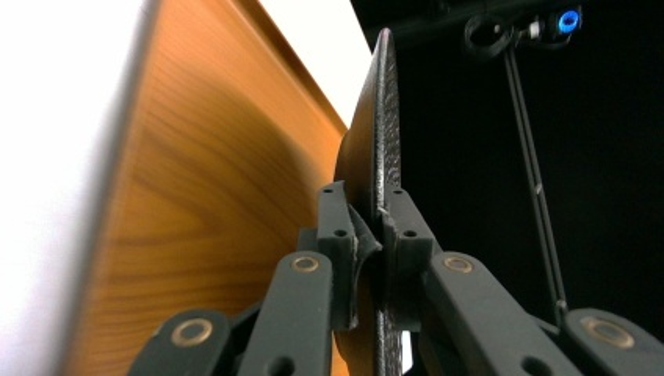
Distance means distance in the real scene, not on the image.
how far is it the spot at 376,270 to the spot at 229,138
0.128 m
How far is the spot at 94,165 from where the picture was taken?
0.118 m
How much farther from the camera is the spot at 169,69 than the spot at 376,270?
0.066 m
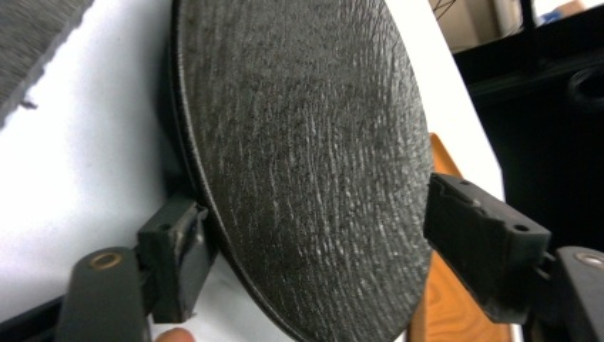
how far is it the spot at 173,118 to the spot at 359,61
0.117 m
How far is the spot at 500,134 from where the picture was taken?
1.157 m
How much farther from the camera is the spot at 359,61 than the spot at 19,203?
0.111 m
